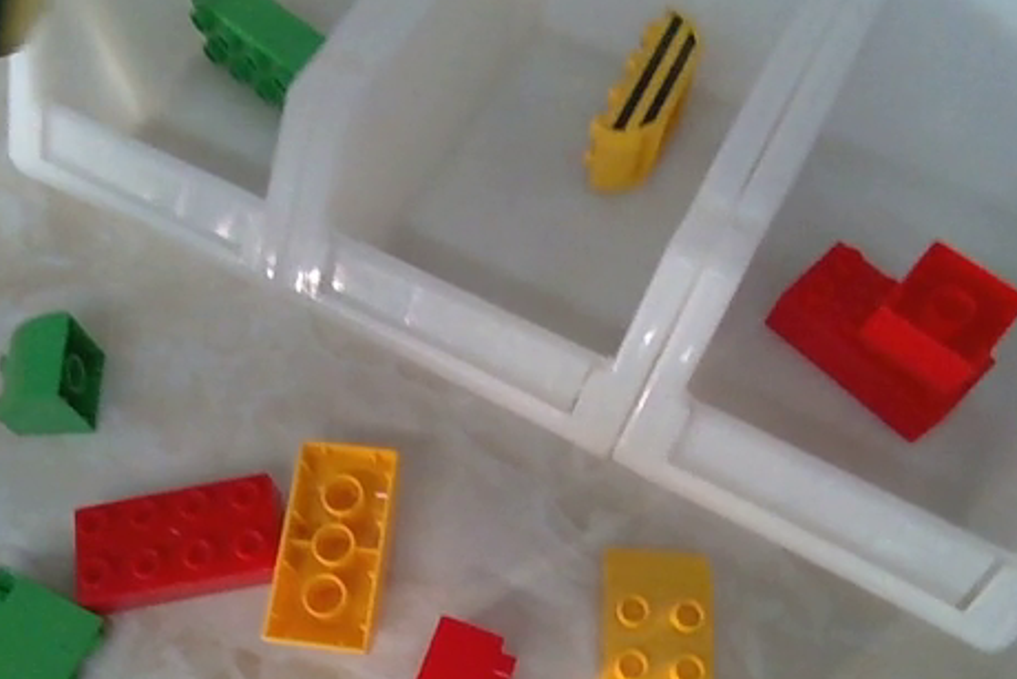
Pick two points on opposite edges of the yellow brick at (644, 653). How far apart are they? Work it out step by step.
Physical size ≈ 3.3 cm
Edge pixels: (601, 652), (714, 657)
Size in pixels = sqrt((714 - 601)^2 + (657 - 652)^2) = 113 px
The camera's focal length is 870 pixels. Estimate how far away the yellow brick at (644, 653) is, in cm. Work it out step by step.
Depth = focal length * physical size / size in pixels = 870 * 3.3 / 113 = 25.4 cm
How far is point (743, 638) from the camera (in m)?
0.271
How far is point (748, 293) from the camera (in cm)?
31.3
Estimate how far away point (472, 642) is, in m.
0.245
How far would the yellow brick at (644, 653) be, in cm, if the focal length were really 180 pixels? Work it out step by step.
Depth = focal length * physical size / size in pixels = 180 * 3.3 / 113 = 5.3 cm
